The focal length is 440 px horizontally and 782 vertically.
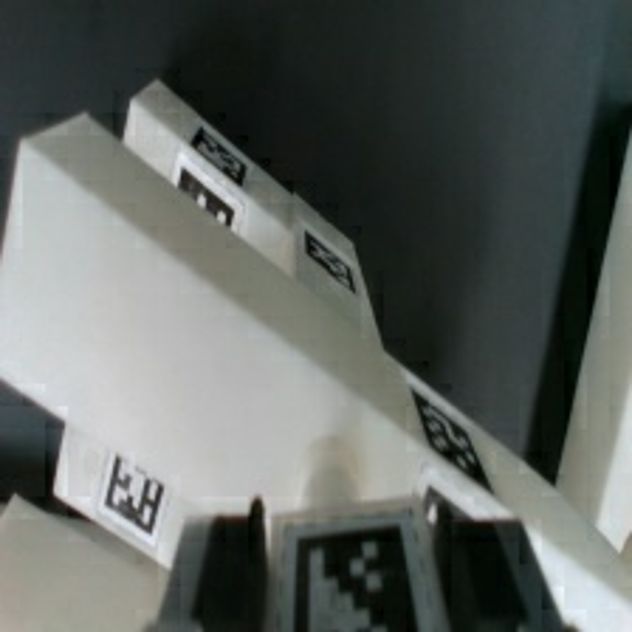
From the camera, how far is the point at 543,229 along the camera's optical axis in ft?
0.670

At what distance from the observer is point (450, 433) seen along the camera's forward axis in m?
0.120

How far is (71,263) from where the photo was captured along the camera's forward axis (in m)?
0.089

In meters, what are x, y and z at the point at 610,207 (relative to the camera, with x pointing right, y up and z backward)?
(0.133, 0.027, -0.205)

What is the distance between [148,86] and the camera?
164 millimetres

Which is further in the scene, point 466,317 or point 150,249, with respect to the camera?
point 466,317

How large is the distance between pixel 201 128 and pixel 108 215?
89 mm

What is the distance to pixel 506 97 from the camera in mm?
192

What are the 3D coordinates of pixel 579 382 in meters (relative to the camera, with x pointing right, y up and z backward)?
(0.127, -0.020, -0.220)

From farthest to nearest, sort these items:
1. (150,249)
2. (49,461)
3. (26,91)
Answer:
(49,461), (26,91), (150,249)

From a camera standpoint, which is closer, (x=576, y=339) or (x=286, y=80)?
(x=286, y=80)

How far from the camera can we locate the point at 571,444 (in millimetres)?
222

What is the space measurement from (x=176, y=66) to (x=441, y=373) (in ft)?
0.461

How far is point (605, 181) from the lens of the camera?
202 mm

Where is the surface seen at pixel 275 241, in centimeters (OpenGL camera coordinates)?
(-1.6, 1.4, -15.9)

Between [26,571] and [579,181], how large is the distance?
0.226 meters

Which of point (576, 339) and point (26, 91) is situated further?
point (576, 339)

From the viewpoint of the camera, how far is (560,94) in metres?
0.193

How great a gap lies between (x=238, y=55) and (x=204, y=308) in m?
0.105

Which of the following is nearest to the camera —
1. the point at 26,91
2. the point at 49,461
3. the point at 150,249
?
the point at 150,249

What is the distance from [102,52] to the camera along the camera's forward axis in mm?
175

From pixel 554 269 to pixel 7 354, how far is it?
0.209 metres

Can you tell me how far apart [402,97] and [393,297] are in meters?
0.050
